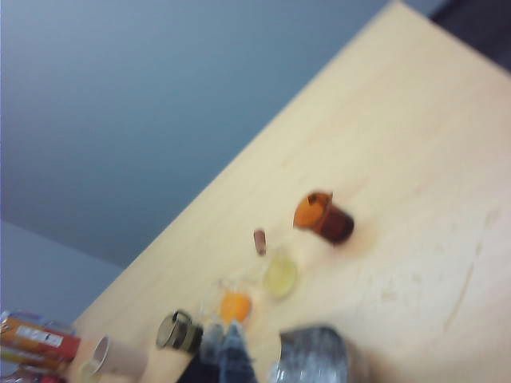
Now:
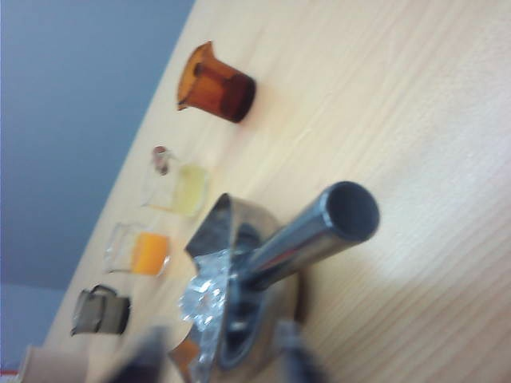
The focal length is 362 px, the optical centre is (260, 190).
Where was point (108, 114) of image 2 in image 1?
[178, 117]
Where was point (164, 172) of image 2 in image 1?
[260, 254]
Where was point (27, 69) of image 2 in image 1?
[121, 63]
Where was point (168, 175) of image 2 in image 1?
[264, 258]
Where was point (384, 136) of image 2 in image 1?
[450, 341]
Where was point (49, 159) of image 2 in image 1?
[114, 140]
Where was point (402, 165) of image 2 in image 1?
[457, 368]
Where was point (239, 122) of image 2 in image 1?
[334, 244]
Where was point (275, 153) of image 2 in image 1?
[364, 295]
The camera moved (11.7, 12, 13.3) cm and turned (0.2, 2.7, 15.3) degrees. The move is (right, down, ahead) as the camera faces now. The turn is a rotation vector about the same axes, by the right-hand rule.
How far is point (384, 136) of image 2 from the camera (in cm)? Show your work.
In image 1: (450, 341)
Lens distortion: small
With the camera's turn undone = (450, 341) rotated by (-0.2, -2.7, -15.3) degrees = (461, 287)
Parallax in y = 287 - 136 = 151 px
Pixels from centre = 287 - 190 = 97 px
Depth = (focal length × move down - pixels from centre × move ahead) / parallax = (362 × 12 - 97 × 13.3) / 151 = (4344 - 1290.1) / 151 = 3053.9 / 151 = 20.2 cm
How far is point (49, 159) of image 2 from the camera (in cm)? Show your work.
In image 1: (114, 140)
Lens distortion: small
With the camera's turn undone = (114, 140) rotated by (-0.2, -2.7, -15.3) degrees = (86, 184)
Parallax in x = 86 - 49 = 37 px
Pixels from centre = 86 - 260 = -174 px
Depth = (focal length × move right - pixels from centre × move ahead) / parallax = (362 × 11.7 - (-174) × 13.3) / 37 = (4235.4 - (-2314.2)) / 37 = 6549.6 / 37 = 177.0 cm
